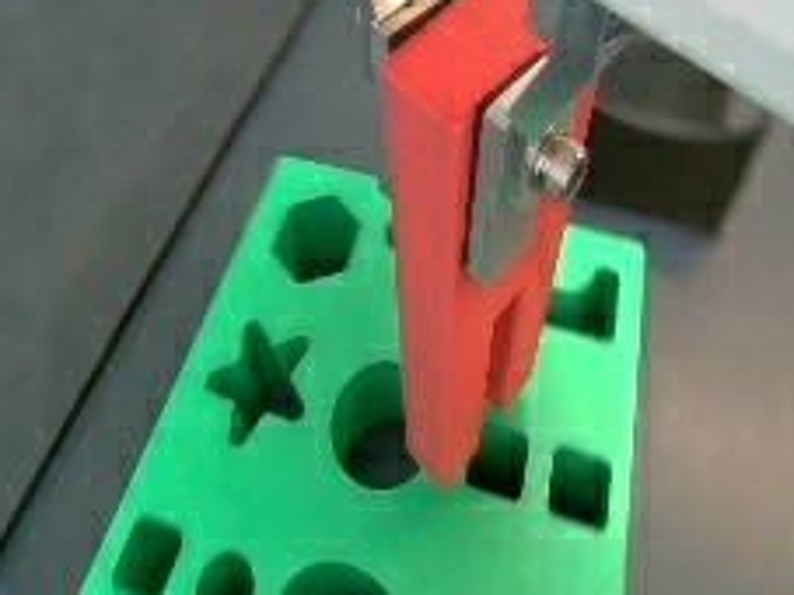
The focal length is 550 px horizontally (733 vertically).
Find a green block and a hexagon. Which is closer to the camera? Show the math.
Green block: at (246, 509), depth ≈ 25.8 cm
Hexagon: at (316, 239), depth ≈ 36.3 cm
Comparison: 25.8 < 36.3
Closer: green block
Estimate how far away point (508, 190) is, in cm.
11.6
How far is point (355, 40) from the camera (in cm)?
49.0
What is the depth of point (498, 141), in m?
0.112
